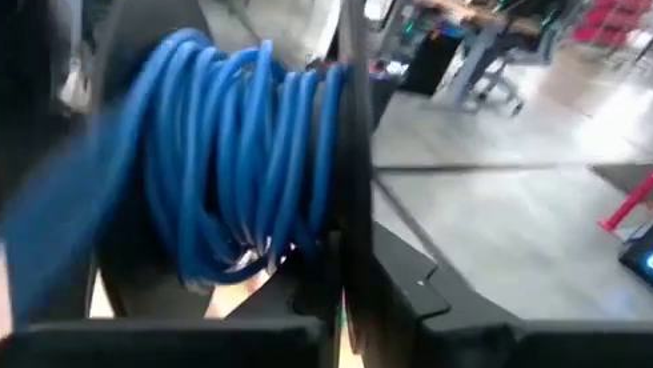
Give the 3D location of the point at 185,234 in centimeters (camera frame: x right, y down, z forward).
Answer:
(-3.2, 1.1, 9.5)

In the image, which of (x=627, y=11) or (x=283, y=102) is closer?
(x=283, y=102)

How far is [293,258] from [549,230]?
8.488 ft

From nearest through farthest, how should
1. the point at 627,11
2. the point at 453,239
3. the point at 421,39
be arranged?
the point at 453,239 < the point at 421,39 < the point at 627,11

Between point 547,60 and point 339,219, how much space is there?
12.530ft

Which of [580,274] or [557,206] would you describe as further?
[557,206]

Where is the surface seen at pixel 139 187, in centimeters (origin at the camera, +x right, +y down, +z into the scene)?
(-4.3, 0.1, 9.5)

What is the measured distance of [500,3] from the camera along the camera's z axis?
301.6cm

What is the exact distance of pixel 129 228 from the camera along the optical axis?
0.095 meters

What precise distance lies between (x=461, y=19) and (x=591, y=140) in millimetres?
1647

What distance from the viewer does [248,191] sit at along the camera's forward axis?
0.094 meters

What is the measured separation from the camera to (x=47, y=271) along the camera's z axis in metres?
0.083

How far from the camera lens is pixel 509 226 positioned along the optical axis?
226.3cm

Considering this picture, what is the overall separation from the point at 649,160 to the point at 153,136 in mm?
4677

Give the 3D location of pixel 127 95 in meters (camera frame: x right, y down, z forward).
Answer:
(-0.044, -0.020, 0.092)

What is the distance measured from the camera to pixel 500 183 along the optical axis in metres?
2.602

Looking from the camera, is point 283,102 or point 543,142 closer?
point 283,102

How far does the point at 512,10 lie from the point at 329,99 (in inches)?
133.55

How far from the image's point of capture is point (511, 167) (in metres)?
2.837

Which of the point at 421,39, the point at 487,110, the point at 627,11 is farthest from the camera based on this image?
the point at 627,11

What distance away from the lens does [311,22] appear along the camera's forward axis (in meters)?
3.768

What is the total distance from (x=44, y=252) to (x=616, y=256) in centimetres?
281.1

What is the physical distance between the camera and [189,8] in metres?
0.116
